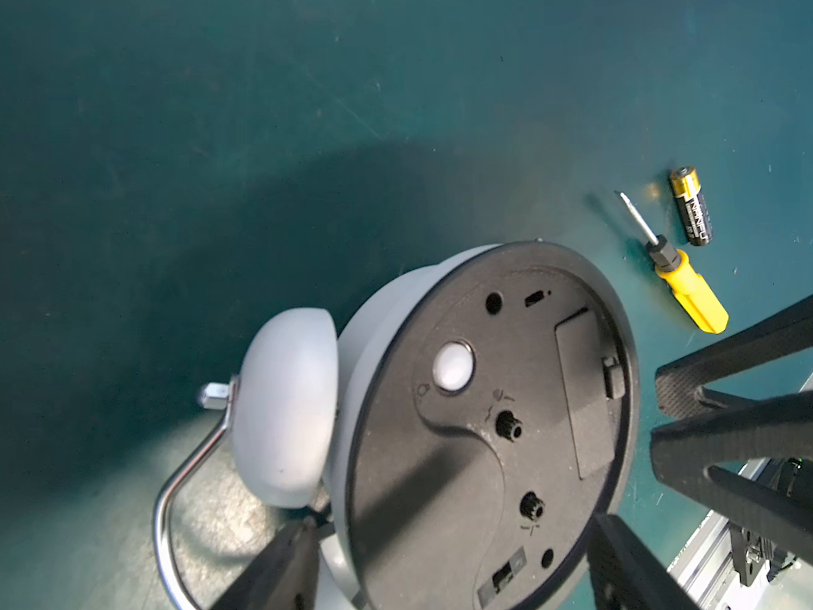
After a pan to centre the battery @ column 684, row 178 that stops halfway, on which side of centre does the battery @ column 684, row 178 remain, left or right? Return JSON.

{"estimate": "right"}

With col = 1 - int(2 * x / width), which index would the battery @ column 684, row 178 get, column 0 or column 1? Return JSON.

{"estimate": "column 0"}

